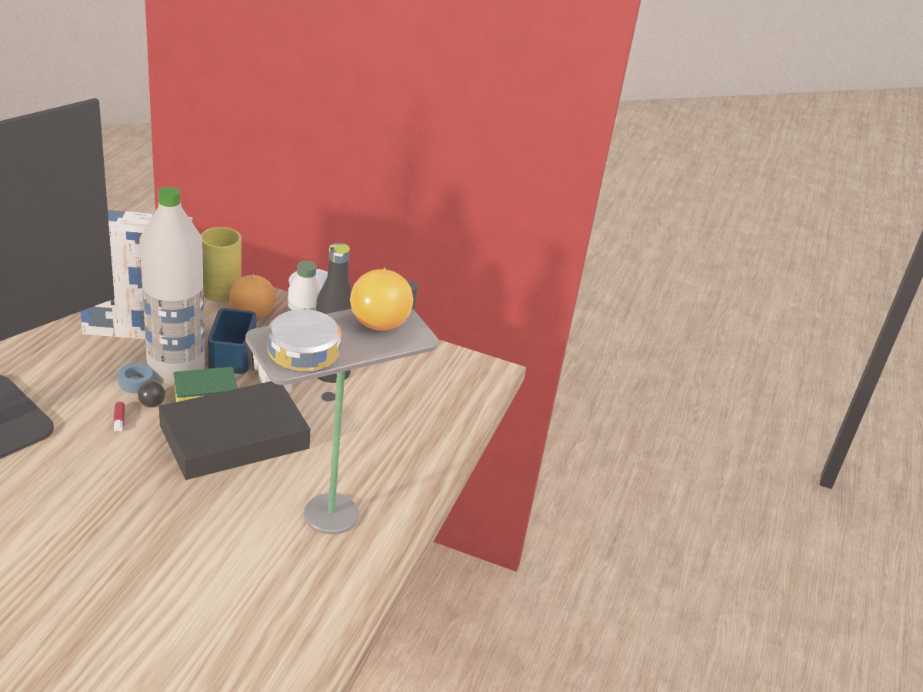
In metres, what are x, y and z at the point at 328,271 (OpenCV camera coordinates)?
(-0.199, -0.112, 1.666)

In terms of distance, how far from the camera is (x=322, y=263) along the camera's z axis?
226.5 cm

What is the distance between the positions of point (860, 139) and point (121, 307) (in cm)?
385.7

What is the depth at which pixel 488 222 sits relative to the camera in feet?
6.810

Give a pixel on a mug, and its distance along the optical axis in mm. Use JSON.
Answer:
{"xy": [220, 262], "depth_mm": 1857}

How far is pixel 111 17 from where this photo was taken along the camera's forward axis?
384.6 centimetres

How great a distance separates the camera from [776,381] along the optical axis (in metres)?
3.260

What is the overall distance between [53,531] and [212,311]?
537 millimetres

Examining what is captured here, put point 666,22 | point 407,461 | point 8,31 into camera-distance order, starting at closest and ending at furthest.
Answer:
1. point 407,461
2. point 8,31
3. point 666,22

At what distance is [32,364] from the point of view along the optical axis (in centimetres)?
171.1

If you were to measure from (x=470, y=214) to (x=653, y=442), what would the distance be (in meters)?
1.133

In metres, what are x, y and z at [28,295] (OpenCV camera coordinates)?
(-0.598, -0.070, 1.540)

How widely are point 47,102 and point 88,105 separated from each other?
8.929 feet

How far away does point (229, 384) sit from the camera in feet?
5.505

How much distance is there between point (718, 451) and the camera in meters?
2.969

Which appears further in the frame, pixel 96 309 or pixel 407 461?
pixel 96 309

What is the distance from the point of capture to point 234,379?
168.8 centimetres

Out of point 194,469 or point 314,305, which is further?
point 314,305
